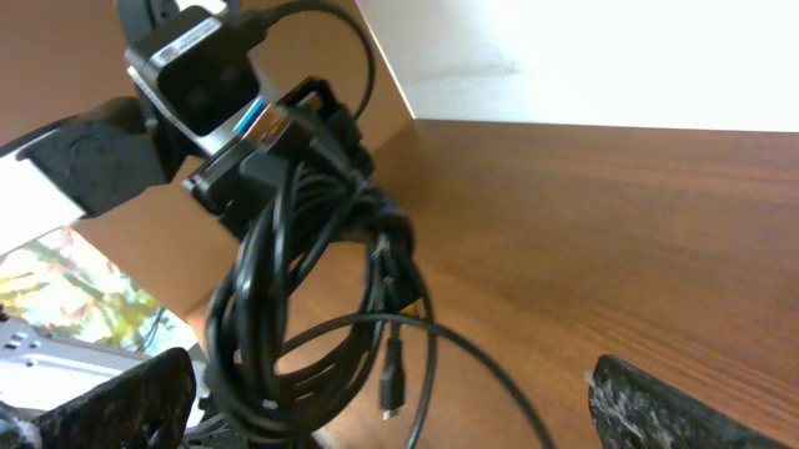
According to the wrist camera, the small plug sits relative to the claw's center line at 96 mm down.
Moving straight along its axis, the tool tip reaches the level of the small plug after 93 mm.
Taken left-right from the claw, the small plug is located 2 mm to the left.
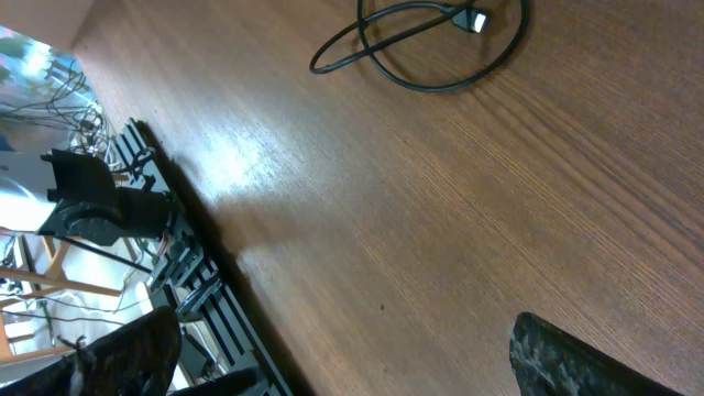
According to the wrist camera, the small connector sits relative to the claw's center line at 84 mm up.
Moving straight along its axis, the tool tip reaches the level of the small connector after 303 mm.
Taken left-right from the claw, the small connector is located 112 mm to the right.
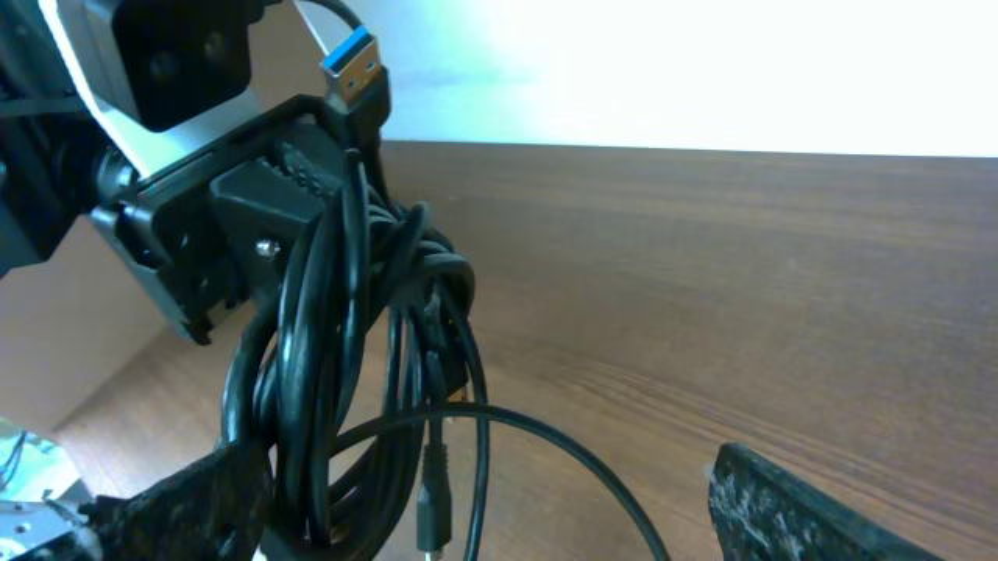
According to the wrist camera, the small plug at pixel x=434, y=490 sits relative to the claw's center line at 82 mm down.
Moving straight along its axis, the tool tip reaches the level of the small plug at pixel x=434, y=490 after 70 mm.
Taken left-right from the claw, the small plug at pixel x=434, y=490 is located 23 mm to the left.
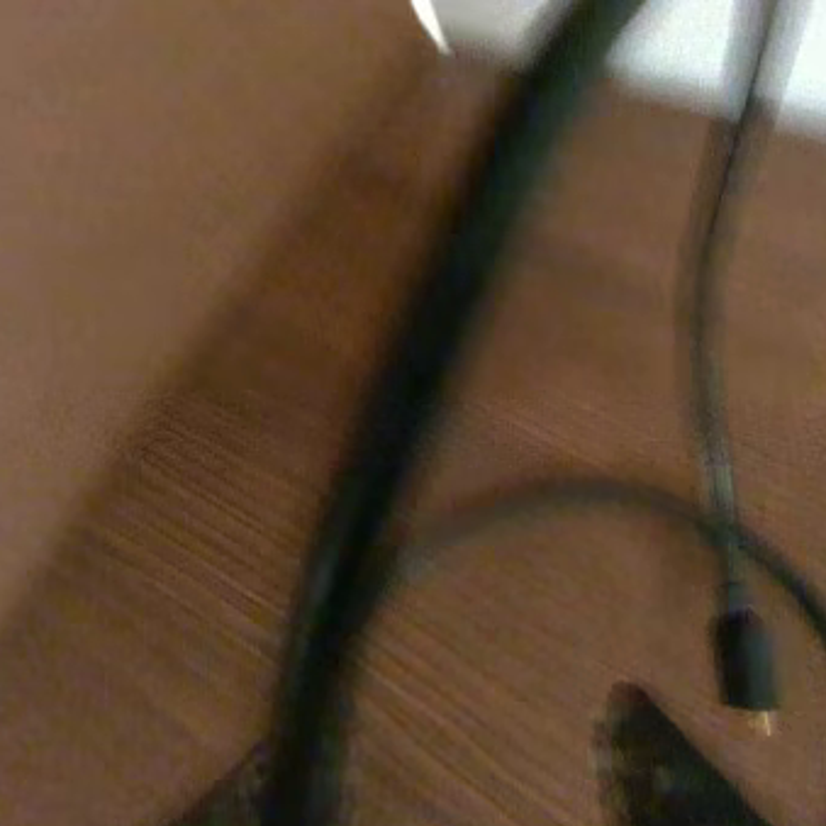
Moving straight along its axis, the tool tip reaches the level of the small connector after 108 mm.
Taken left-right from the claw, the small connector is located 71 mm to the right.
